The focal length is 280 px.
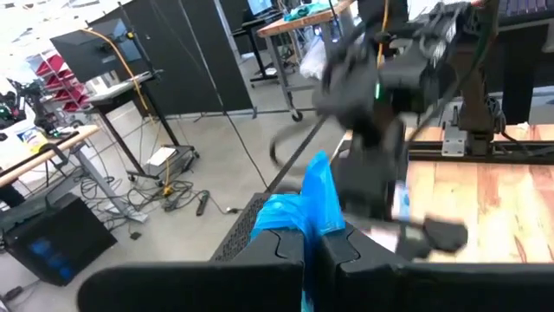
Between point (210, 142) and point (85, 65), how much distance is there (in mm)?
1440

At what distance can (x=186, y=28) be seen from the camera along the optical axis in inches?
133.80

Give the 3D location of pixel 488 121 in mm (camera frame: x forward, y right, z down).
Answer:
(628, 473, -84)

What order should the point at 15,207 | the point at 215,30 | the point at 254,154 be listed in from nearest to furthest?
the point at 15,207 < the point at 254,154 < the point at 215,30

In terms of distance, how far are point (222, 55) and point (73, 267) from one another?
262.8 centimetres

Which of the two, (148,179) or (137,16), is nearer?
(148,179)

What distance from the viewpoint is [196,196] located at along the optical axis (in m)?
2.461

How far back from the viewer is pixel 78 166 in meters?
2.267

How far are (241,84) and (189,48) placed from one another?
0.799m

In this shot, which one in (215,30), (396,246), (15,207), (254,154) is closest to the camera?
(396,246)

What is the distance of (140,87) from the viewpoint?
257.7 cm

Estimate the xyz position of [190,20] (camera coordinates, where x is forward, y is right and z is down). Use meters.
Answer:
(3.329, -1.067, -1.652)

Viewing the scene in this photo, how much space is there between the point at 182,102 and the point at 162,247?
256.0cm

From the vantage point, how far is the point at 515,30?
2.574 ft

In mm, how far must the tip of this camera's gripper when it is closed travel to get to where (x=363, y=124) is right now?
184

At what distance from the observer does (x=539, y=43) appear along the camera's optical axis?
2.573 ft

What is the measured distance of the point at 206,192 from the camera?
2435 mm

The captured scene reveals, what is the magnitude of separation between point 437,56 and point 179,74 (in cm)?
393.5

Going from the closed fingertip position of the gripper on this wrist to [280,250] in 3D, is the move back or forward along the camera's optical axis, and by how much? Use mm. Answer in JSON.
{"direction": "back", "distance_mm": 47}

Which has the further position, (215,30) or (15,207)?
(215,30)

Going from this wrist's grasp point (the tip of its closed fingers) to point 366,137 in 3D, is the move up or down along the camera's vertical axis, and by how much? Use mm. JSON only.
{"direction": "up", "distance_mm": 41}

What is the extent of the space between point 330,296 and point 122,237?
2.632 metres

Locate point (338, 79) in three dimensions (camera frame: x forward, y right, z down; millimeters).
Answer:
(272, 58, -77)

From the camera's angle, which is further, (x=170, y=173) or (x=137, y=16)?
(x=137, y=16)

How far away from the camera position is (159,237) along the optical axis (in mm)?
2147

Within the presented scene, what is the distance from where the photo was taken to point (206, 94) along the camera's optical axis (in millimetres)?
3839

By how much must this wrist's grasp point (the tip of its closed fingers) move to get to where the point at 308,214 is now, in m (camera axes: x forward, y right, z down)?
(-0.024, -0.001, -0.002)
